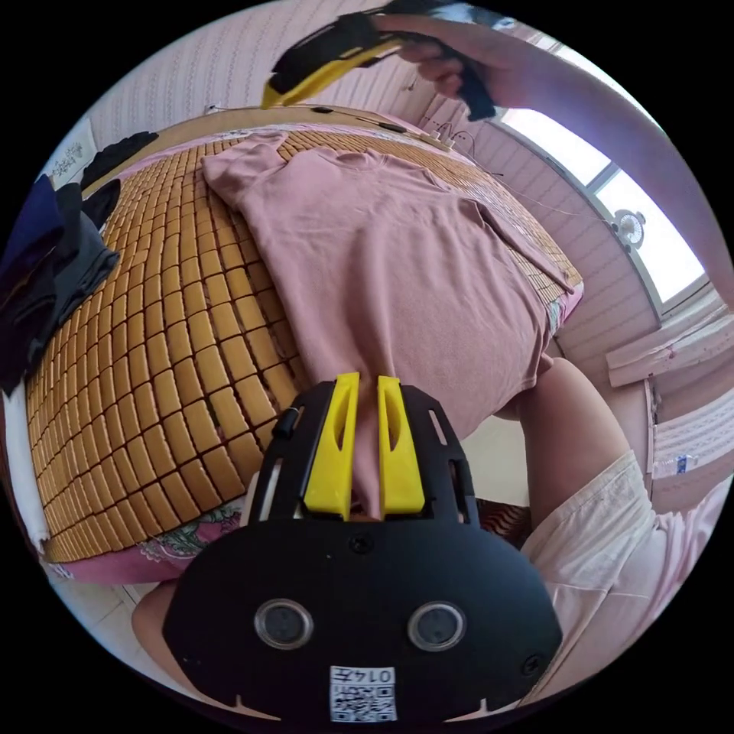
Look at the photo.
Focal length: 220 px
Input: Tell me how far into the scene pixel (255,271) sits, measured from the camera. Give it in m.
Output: 0.201 m
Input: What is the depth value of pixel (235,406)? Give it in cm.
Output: 15.6 cm
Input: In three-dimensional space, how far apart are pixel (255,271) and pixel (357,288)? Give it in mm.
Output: 115 mm
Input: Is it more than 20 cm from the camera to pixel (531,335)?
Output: Yep
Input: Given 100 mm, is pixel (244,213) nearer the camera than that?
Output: Nope
